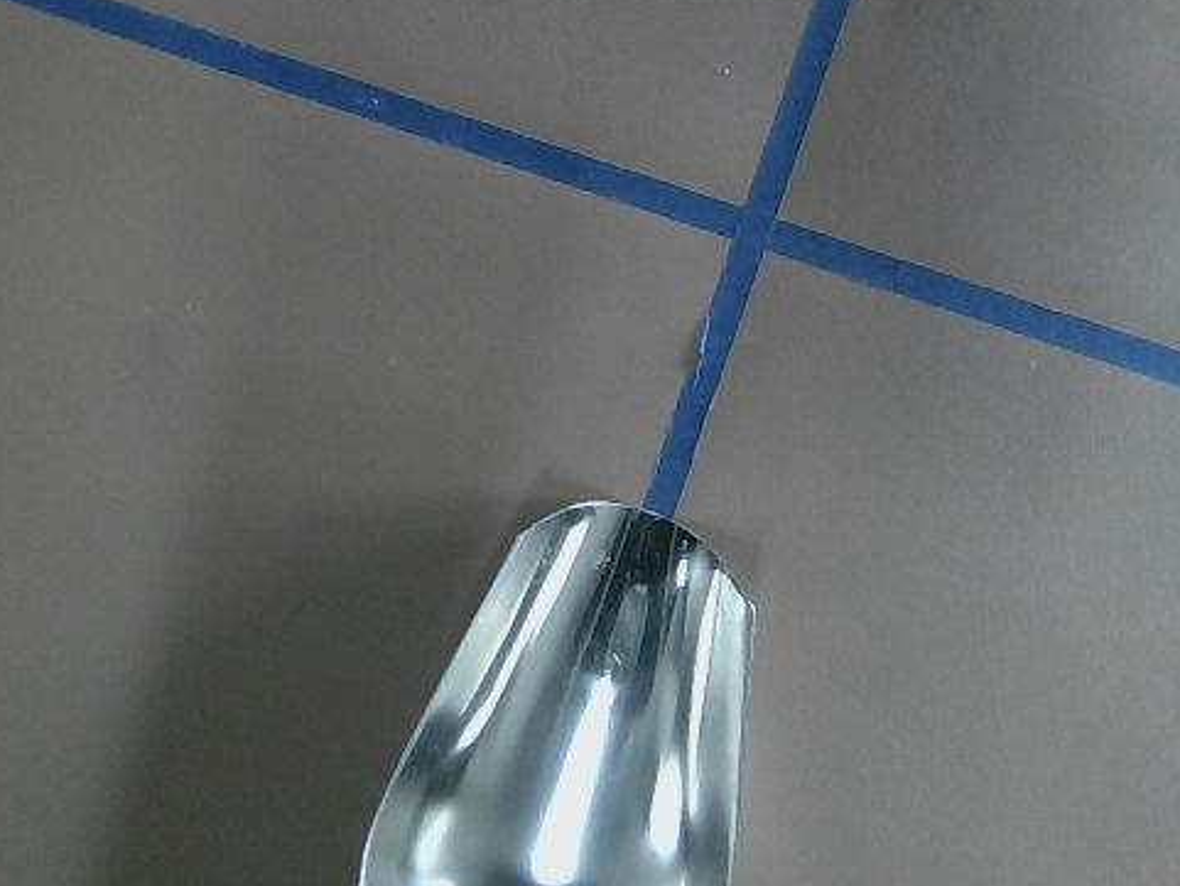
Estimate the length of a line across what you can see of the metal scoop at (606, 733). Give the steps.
Actual span ≈ 9.0 cm
Endpoints: (423, 718), (741, 744)
Apparent span = sqrt((741 - 423)^2 + (744 - 718)^2) = 319 px
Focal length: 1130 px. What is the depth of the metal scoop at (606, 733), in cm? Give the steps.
Distance from the camera = focal length * actual span / apparent span = 1130 * 9.0 / 319 = 31.9 cm
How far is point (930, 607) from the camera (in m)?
0.335
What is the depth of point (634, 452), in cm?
33.6
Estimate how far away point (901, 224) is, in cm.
33.4
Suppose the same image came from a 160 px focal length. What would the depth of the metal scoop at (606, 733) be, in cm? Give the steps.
Distance from the camera = focal length * actual span / apparent span = 160 * 9.0 / 319 = 4.5 cm
